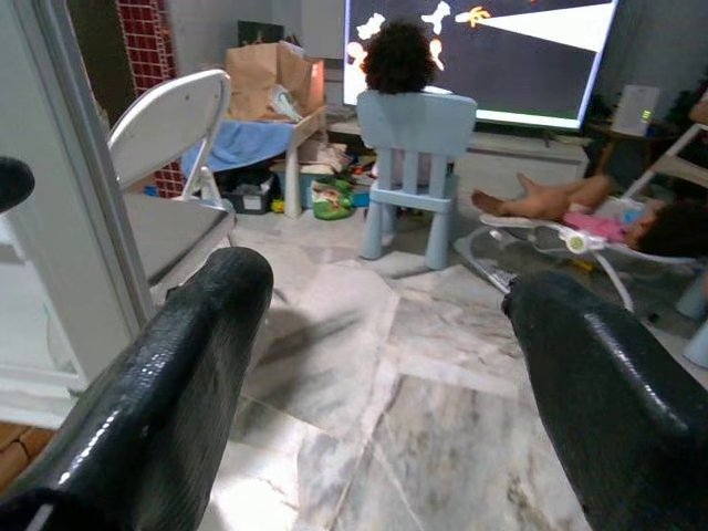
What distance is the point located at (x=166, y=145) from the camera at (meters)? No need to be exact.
0.83m.
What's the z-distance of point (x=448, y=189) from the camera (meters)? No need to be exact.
1.49m.
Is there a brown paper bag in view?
Yes, a brown paper bag stands near the back wall.
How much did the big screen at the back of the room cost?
I can't tell what the screen cost from a photo.
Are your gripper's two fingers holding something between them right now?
No, they're empty.
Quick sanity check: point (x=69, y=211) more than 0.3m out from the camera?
Yes.
